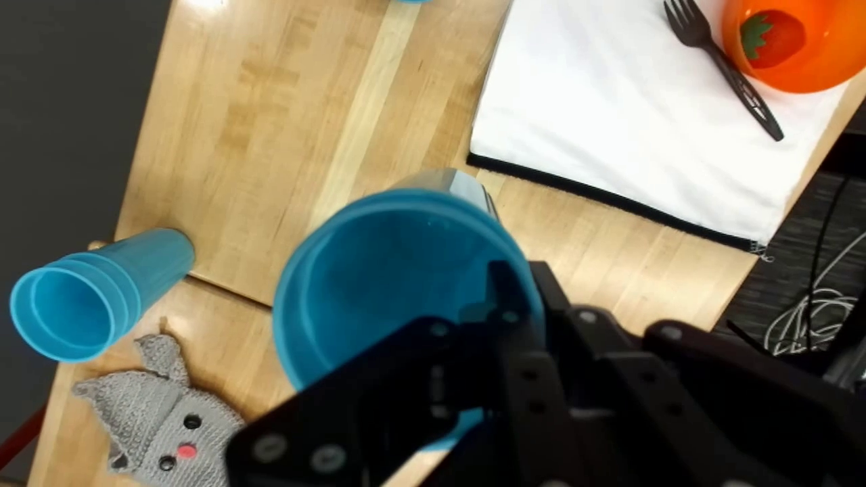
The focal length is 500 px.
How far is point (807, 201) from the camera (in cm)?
143.8
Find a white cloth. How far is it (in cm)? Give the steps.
Location: (611, 110)
Endpoints: (495, 53), (810, 154)
Apparent size = √((810 − 495)² + (154 − 53)²) = 331 px
Real size ≈ 30.4 cm
Distance = focal length × real size / apparent size = 500 × 30.4 / 331 = 45.9 cm
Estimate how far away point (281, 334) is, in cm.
15.3
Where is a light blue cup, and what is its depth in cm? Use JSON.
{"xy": [389, 266], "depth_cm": 21.3}
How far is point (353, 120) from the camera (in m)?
0.455
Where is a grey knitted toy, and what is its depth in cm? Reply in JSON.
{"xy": [170, 423], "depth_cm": 52.9}
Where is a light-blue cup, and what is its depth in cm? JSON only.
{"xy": [82, 298], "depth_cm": 41.0}
